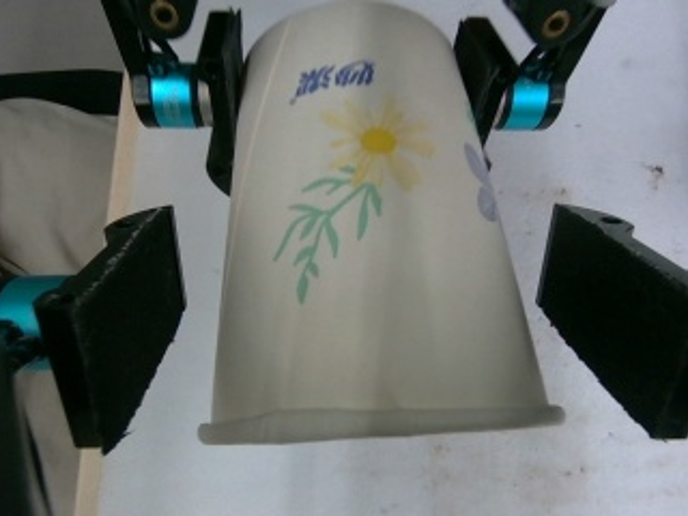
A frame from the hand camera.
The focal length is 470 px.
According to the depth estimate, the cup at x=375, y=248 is 6.7 cm from the camera.
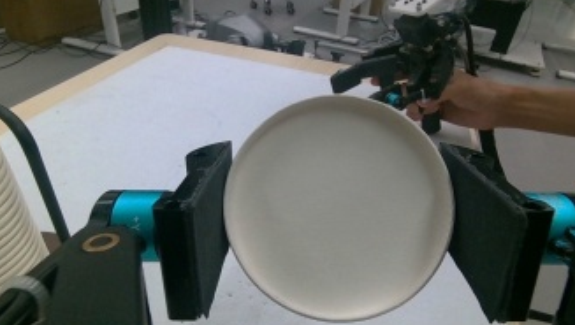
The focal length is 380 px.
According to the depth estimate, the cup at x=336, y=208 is 9.4 cm from the camera.
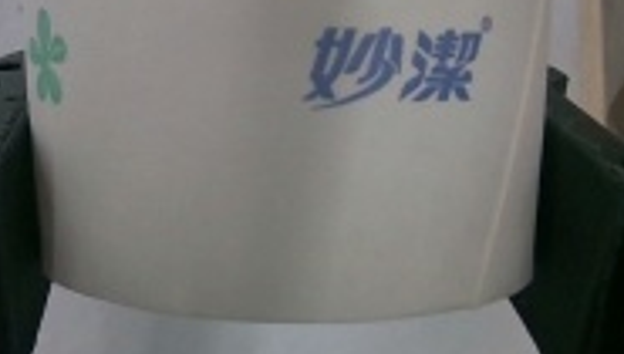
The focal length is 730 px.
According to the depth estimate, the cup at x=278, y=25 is 5.3 cm from the camera.
